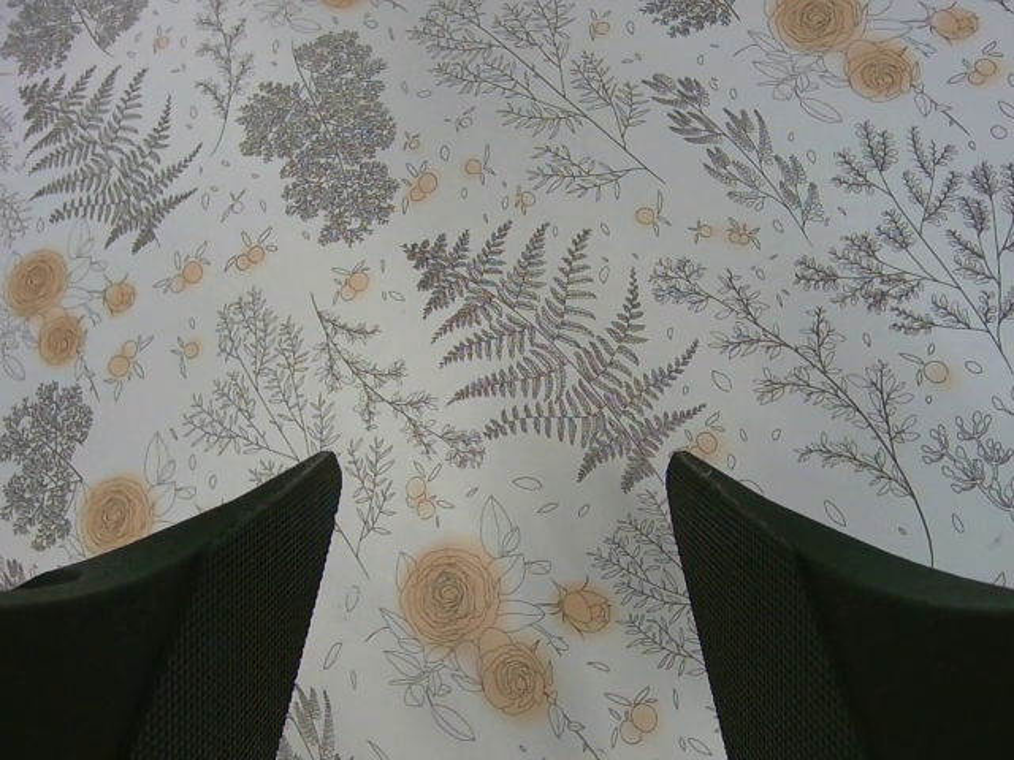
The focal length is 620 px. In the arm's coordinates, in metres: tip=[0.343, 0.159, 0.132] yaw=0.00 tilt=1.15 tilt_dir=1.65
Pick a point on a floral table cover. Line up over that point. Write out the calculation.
Floral table cover: pixel (498, 252)
Going straight down, the gripper lands at: (554, 507)
Error right in the image ~ -0.024 m
Error up in the image ~ 0.118 m
Image right, in the arm's axes = (cos(yaw), sin(yaw)) = (cos(0.00), sin(0.00)) = (1.000, 0.000)
Image up, in the arm's axes = (-sin(yaw), cos(yaw)) = (0.000, 1.000)
Move = error right * image right + error up * image up = -0.024 * (1.000, 0.000) + 0.118 * (0.000, 1.000) = (-0.024, 0.118) m
New position = tip + move = (0.343, 0.159) + (-0.024, 0.118) = (0.319, 0.277) m
Distance to move = sqrt((-0.024)**2 + 0.118**2) = 0.120 m
Already lined up (within 0.02 m)? 0.120 >= 0.02, so no
